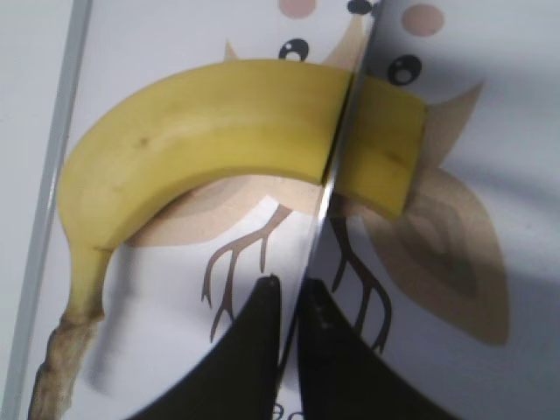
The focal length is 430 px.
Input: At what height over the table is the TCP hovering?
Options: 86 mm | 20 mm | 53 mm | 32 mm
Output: 32 mm
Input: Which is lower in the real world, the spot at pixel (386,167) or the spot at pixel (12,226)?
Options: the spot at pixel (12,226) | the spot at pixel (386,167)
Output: the spot at pixel (12,226)
